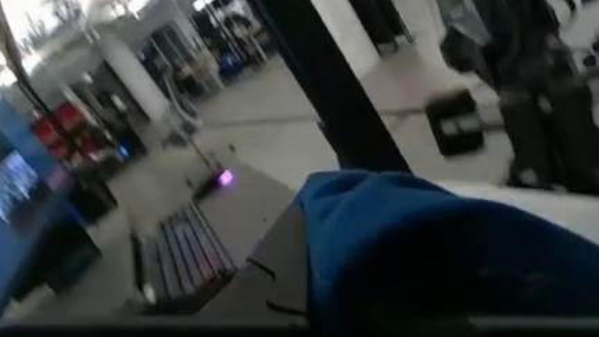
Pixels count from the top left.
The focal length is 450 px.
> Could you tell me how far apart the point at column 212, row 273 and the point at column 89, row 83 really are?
roughly 446.2 cm
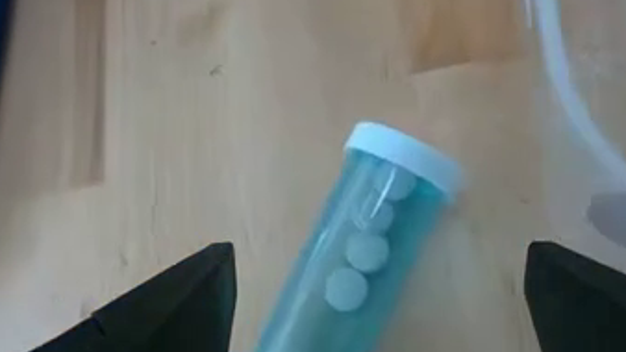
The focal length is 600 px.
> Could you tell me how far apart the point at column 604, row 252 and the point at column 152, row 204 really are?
roughly 11.1 cm
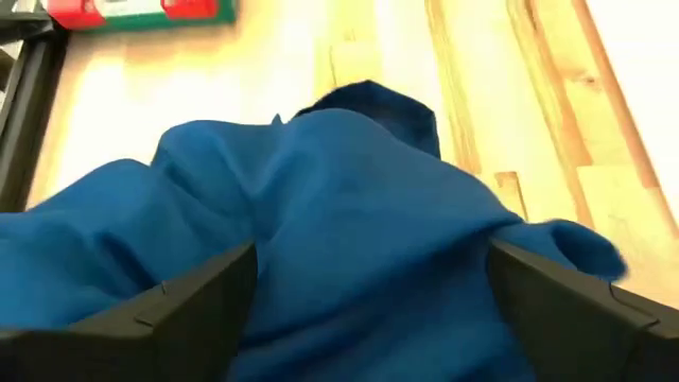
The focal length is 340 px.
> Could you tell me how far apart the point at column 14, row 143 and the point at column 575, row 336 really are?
roughly 34.6 cm
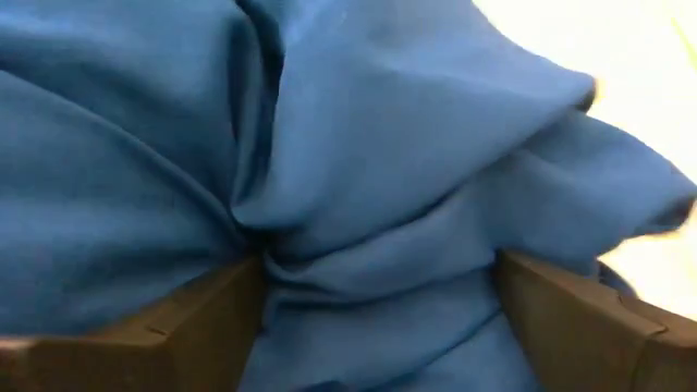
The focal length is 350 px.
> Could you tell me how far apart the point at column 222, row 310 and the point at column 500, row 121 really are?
roughly 8.0 cm
